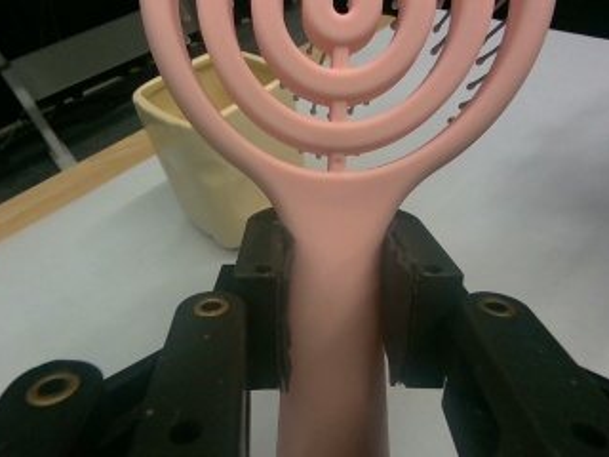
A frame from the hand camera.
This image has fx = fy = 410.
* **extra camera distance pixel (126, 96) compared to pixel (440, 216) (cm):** 162.2
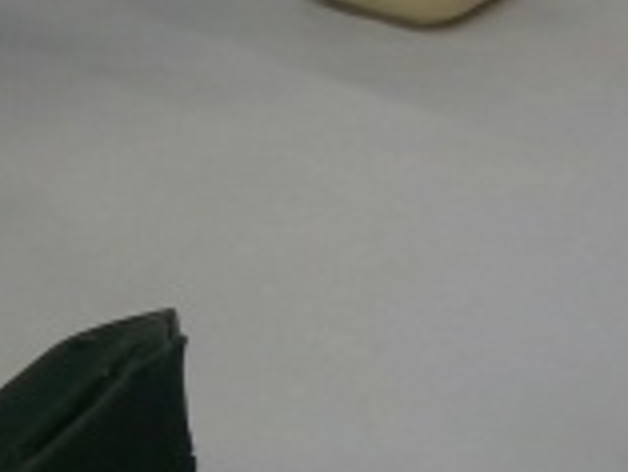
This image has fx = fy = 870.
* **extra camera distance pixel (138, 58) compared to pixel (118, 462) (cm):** 27.1
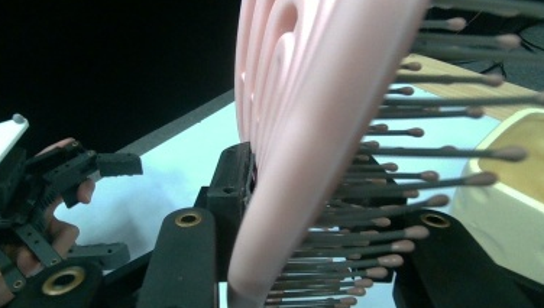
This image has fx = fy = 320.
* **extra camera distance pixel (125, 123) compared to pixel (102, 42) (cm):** 23.4
